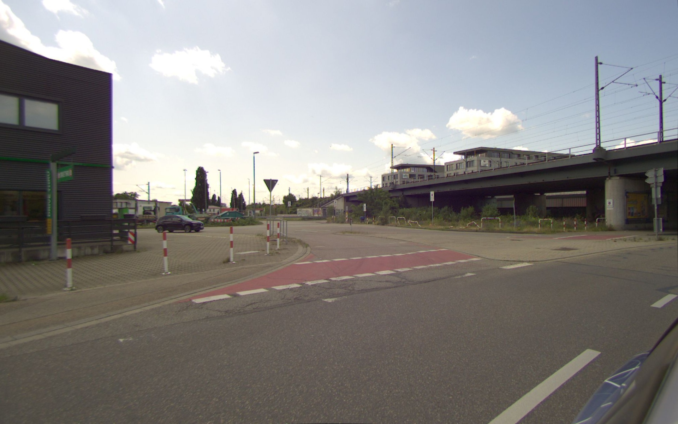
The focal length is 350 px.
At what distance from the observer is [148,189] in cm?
6556

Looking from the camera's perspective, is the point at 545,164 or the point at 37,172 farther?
the point at 545,164

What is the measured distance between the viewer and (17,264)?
10.5 m

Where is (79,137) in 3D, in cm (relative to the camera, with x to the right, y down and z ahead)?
(-1057, -281, 1452)

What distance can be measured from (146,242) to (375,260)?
497 inches

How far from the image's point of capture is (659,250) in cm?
1374

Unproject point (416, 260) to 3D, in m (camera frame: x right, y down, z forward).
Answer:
(2.47, 1.52, 10.55)

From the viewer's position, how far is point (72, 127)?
47.2ft

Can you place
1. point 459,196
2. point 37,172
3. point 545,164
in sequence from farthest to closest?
point 459,196 → point 545,164 → point 37,172

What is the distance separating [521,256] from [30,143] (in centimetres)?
1828

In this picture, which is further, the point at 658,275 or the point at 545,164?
the point at 545,164

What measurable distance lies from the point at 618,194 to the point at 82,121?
40187 millimetres

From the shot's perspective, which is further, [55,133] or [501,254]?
[55,133]

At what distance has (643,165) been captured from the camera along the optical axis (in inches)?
1199

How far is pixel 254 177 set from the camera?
51.1m

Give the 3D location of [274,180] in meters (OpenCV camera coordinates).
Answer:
(-3.47, -1.56, 20.28)

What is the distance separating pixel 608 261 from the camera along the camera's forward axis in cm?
1042

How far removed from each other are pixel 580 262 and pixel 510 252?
107 inches

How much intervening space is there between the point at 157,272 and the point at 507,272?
28.6 ft

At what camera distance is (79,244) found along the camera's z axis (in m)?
12.9

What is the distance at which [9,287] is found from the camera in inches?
302

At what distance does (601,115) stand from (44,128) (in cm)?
3973

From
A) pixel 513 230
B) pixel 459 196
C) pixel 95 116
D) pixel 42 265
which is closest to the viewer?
pixel 42 265
